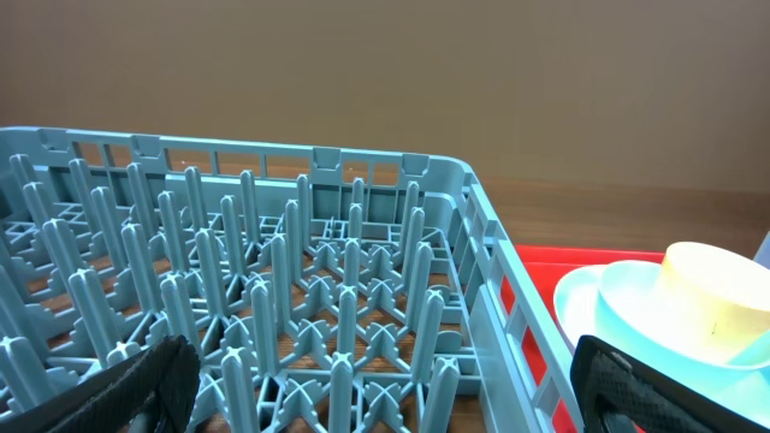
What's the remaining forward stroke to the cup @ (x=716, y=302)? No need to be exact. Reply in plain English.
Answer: The forward offset of the cup @ (x=716, y=302) from the gripper's fingertips along the tool axis is 14 centimeters.
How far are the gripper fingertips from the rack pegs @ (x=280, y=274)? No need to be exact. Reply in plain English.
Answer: The distance separating the rack pegs @ (x=280, y=274) from the fingertips is 21 centimeters.
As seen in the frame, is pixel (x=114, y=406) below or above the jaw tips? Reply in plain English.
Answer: In the frame, pixel (x=114, y=406) is below the jaw tips.
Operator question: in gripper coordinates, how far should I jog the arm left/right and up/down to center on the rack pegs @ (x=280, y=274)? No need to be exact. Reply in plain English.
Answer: The sideways and vertical offset from the gripper's axis to the rack pegs @ (x=280, y=274) is 8 centimeters left and 9 centimeters down.
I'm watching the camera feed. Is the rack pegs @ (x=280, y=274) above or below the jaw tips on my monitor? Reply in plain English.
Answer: The rack pegs @ (x=280, y=274) appears above the jaw tips in the picture.
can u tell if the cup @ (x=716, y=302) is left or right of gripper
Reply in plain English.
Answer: The cup @ (x=716, y=302) is positioned to the gripper's right.
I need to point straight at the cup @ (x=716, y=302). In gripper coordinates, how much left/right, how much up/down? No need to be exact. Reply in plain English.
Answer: To line the gripper up with the cup @ (x=716, y=302) in its own frame, it should move 22 centimeters right and 9 centimeters down.
